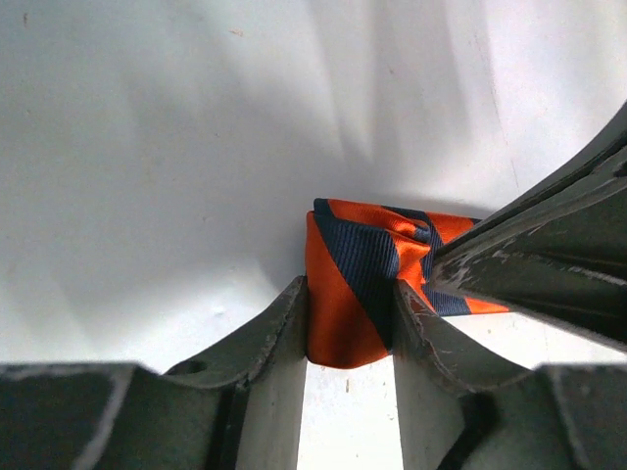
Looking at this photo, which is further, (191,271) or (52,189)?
(191,271)

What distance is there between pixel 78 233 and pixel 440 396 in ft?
0.366

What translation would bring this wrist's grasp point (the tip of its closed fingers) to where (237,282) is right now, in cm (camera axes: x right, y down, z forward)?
(-4.0, -0.1, 0.7)

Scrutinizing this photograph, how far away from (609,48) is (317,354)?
12.88 inches

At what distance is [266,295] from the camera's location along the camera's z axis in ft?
0.531

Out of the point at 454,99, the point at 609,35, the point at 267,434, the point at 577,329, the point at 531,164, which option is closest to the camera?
the point at 267,434

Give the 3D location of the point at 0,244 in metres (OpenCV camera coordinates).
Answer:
(-0.083, 0.003, 0.121)

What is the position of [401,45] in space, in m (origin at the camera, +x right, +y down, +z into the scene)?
(0.040, -0.086, 0.188)

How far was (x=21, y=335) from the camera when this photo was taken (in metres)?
0.124

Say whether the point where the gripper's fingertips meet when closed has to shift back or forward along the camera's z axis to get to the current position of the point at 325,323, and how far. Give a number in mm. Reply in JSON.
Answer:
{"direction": "back", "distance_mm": 22}

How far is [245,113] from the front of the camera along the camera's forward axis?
15.3 centimetres

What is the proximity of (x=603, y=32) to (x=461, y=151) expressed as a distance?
0.187 m

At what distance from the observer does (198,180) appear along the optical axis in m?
0.146

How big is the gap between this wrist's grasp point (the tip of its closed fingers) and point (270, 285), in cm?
3.2

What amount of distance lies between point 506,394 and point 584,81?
316 mm

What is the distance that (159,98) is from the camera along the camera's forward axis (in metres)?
0.138

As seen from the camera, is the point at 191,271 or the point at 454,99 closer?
the point at 191,271

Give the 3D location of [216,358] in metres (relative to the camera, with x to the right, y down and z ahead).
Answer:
(-0.018, 0.023, 0.081)

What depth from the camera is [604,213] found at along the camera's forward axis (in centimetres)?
13.3

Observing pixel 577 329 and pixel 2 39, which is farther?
pixel 577 329

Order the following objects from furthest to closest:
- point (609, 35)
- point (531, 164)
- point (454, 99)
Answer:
1. point (609, 35)
2. point (531, 164)
3. point (454, 99)

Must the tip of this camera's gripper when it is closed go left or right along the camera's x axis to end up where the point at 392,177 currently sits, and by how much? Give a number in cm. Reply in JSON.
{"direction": "right", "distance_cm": 2.3}

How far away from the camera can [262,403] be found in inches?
2.93

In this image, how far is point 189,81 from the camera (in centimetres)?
14.3

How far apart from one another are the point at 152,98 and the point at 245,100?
31mm

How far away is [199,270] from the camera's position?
0.487ft

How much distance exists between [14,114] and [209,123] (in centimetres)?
5.2
